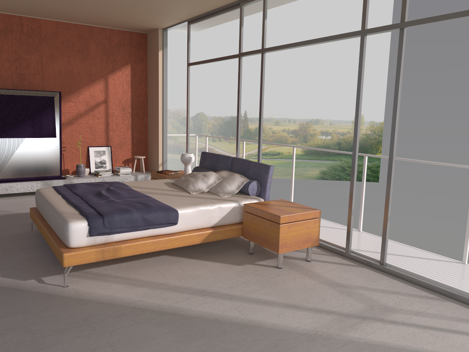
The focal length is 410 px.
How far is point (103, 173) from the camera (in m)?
7.971
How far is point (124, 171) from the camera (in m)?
8.170
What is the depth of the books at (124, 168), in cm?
817.9
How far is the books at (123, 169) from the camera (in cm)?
817.9
